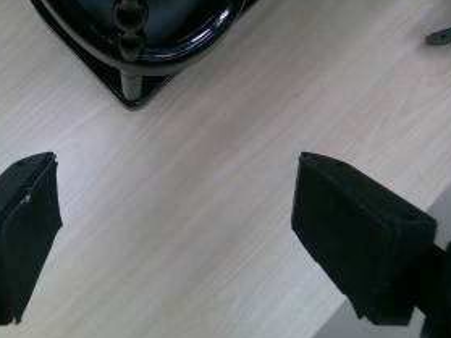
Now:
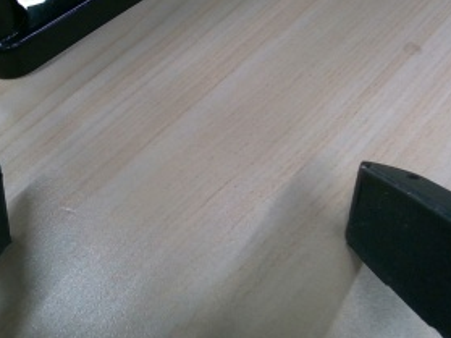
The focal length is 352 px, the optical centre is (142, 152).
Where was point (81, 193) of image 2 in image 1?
[166, 158]
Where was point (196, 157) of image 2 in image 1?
[205, 145]
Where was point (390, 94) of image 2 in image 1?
[280, 118]
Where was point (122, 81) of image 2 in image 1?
[178, 112]
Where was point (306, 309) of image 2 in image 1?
[234, 194]
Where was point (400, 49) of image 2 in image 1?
[291, 96]
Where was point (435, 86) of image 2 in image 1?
[299, 114]
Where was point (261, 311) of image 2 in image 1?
[221, 195]
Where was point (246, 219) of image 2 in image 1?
[220, 167]
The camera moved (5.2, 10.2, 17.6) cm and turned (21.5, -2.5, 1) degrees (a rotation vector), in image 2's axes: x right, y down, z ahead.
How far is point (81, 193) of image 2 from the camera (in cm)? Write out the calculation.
Match in image 1: (166, 158)
Lens distortion: small
With the camera's turn undone = (166, 158) rotated by (-21.5, 2.5, -1) degrees = (186, 297)
Shift in x = 186 - 81 = 105 px
Pixels from centre = 186 - 142 = 44 px
Depth = (focal length · move right - pixels from centre · move ahead) / shift = (352 · 5.2 - 44 · 17.6) / 105 = (1830.4 - 774.4) / 105 = 1056 / 105 = 10.1 cm
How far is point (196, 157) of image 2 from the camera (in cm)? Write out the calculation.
Match in image 1: (205, 145)
Lens distortion: small
With the camera's turn undone = (205, 145) rotated by (-21.5, 2.5, -1) degrees = (227, 282)
Shift in y = 282 - 157 = 125 px
Pixels from centre = 282 - 152 = 130 px
Depth = (focal length · move down - pixels from centre · move ahead) / shift = (352 · 10.2 - 130 · 17.6) / 125 = (3590.4 - 2288) / 125 = 1302.4 / 125 = 10.4 cm
